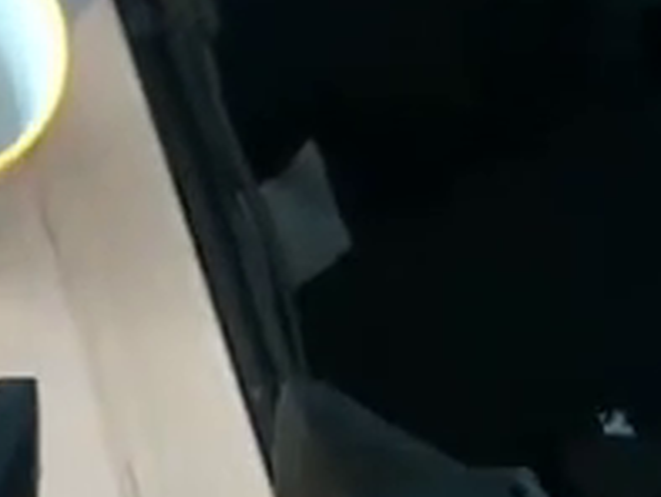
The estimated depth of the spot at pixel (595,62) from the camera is 66.0 cm.
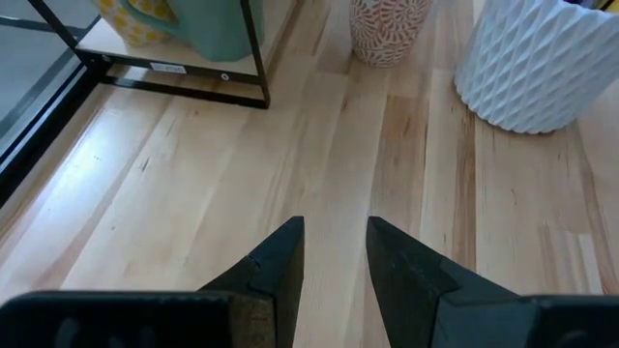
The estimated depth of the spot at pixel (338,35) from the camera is 37.7 cm.
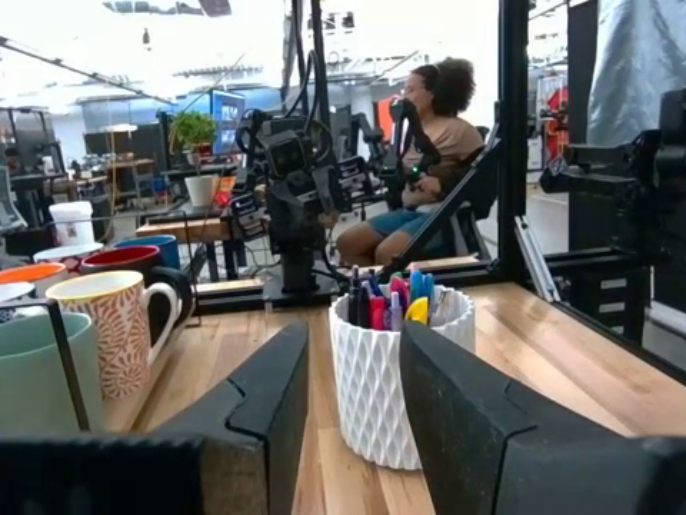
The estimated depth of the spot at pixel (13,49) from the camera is 417.6 cm.
